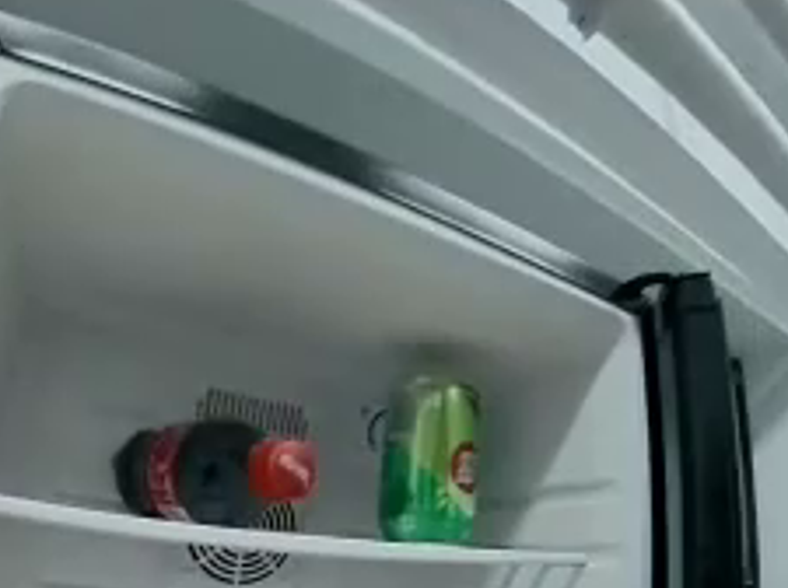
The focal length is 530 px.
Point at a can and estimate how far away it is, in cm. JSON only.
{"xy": [429, 460], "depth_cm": 32.5}
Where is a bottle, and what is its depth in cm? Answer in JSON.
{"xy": [208, 467], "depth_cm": 23.5}
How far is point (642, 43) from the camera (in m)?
0.935
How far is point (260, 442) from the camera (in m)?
0.231
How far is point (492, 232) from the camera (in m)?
0.281
